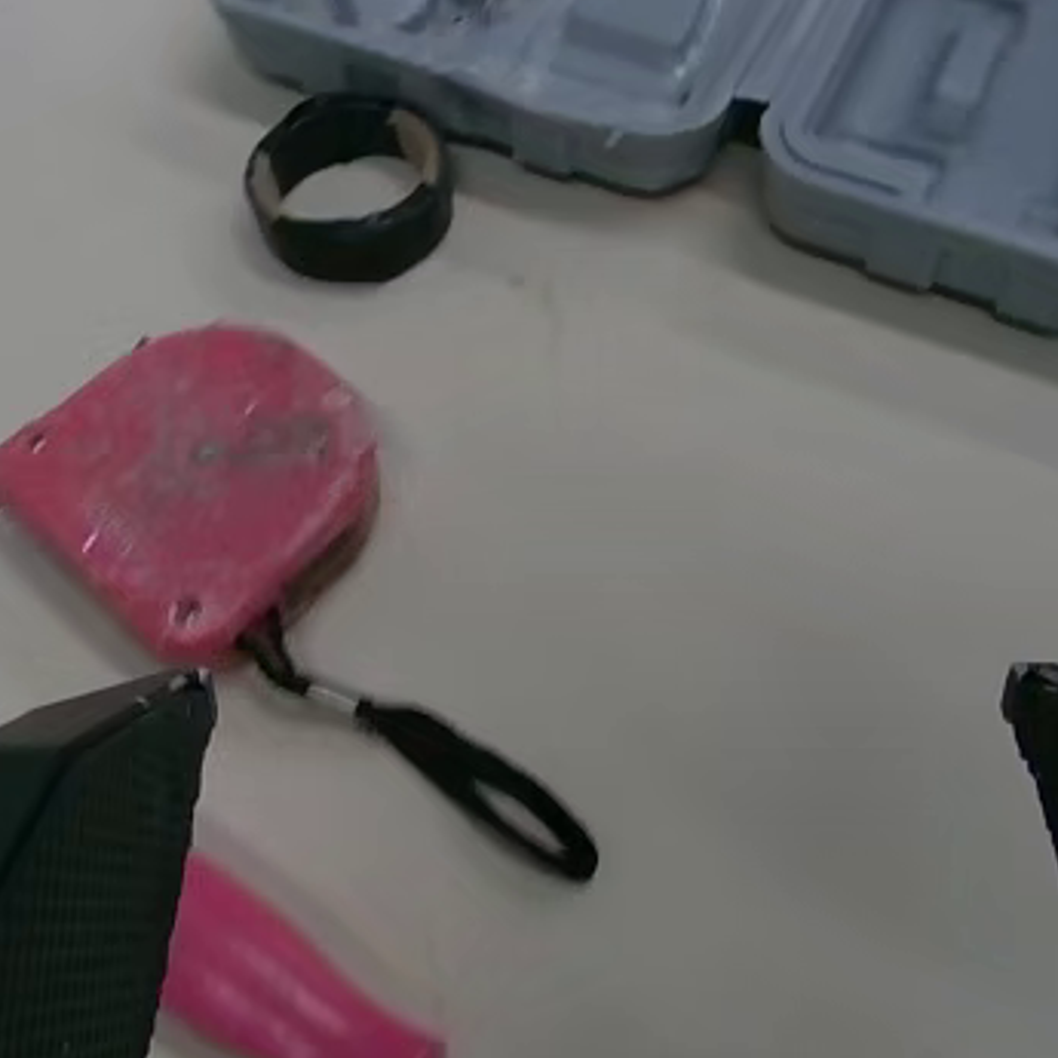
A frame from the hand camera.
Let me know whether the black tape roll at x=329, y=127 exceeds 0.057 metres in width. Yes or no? No
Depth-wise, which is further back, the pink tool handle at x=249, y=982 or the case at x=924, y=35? It would be the case.
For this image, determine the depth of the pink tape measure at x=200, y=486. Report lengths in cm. Roughly 20.6 centimetres from the viewpoint.
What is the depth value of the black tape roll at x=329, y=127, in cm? Close to 26.4 centimetres.
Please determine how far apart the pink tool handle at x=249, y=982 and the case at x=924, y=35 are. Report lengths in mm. Approximately 221 millimetres.
